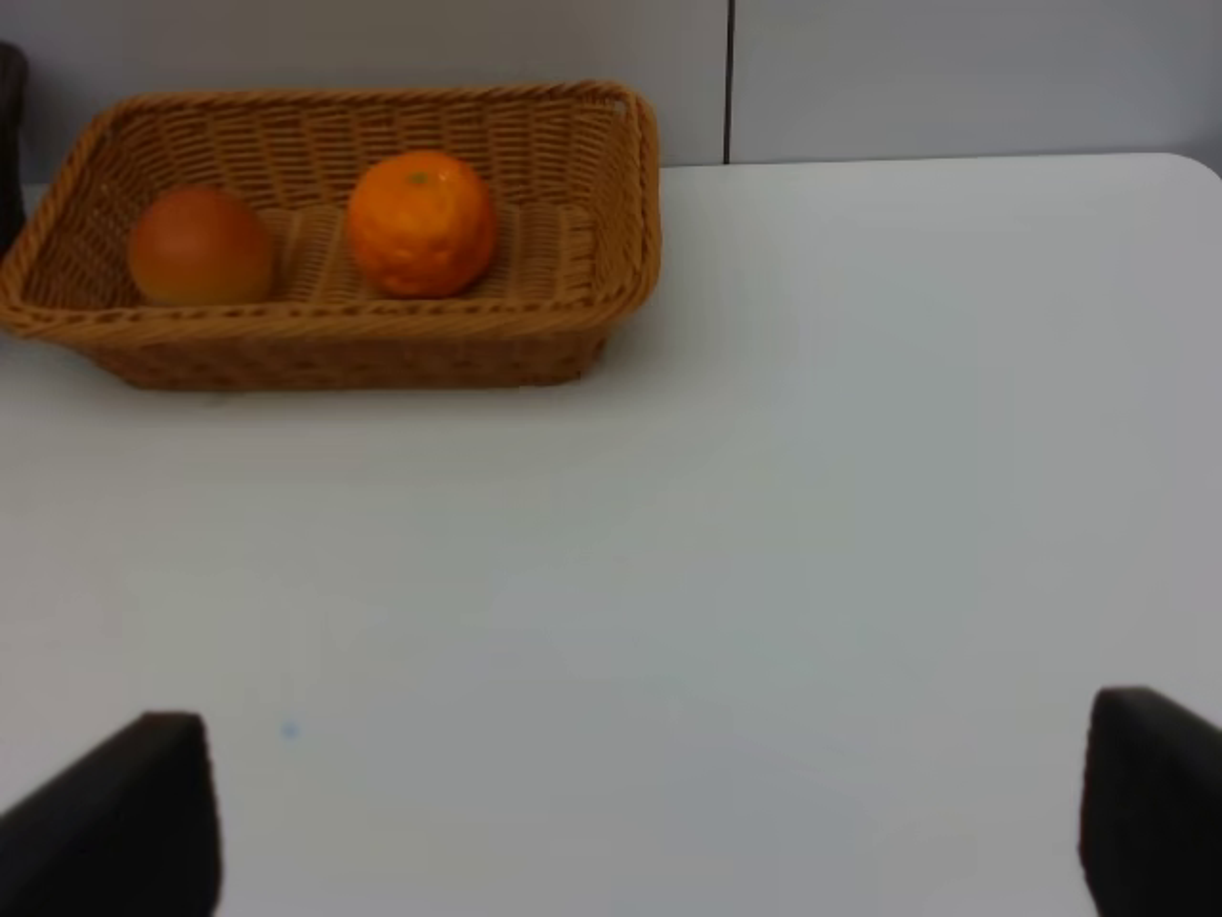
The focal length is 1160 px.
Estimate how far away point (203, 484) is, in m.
0.515
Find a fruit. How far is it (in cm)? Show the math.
Pixel: (422, 218)
Edges: (348, 224), (495, 224)
Size in the image = 495 - 348 = 147 px
Real size ≈ 7.0 cm
Depth = focal length · real size / size in the image = 1160 · 7.0 / 147 = 55.2 cm
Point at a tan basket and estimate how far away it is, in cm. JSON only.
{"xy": [566, 153], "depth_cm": 62.8}
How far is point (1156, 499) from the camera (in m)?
0.489
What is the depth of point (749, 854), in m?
0.389
